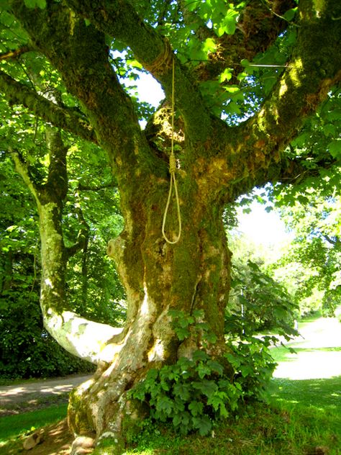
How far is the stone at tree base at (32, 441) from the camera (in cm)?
452.3
